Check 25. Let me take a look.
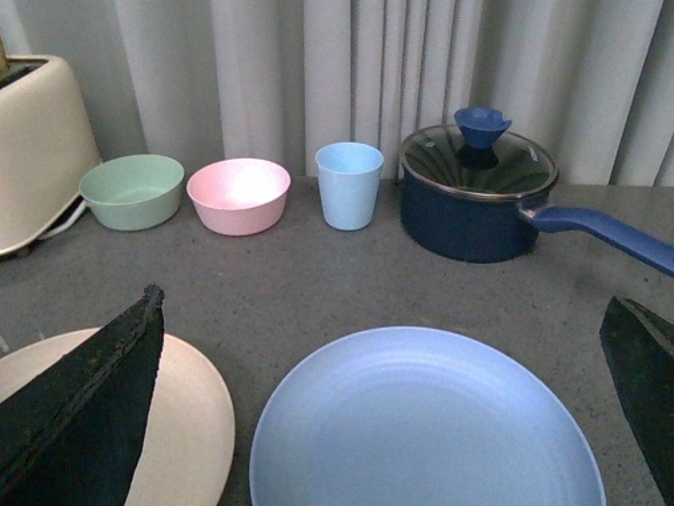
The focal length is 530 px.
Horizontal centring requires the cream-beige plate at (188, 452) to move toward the right.
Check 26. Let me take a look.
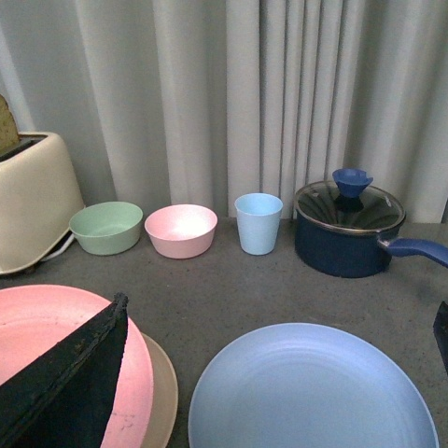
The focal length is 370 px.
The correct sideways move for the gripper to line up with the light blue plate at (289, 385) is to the right.
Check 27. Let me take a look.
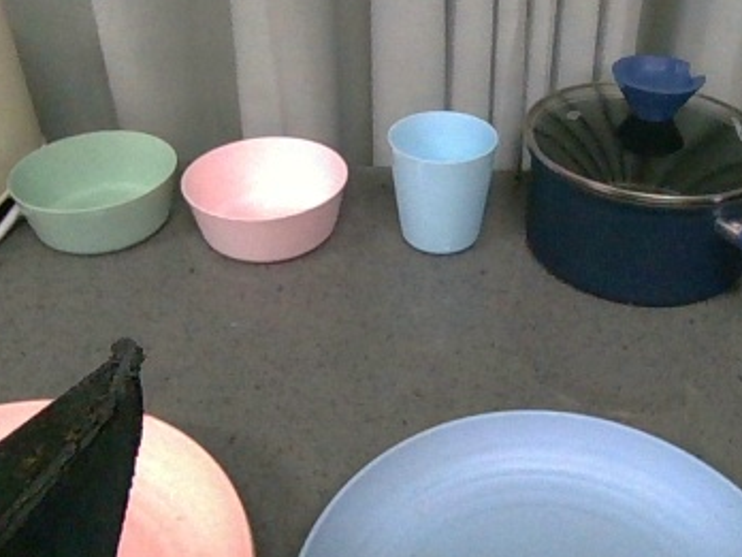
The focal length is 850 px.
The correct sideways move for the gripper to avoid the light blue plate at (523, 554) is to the left.
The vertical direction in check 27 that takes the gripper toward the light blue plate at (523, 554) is down.
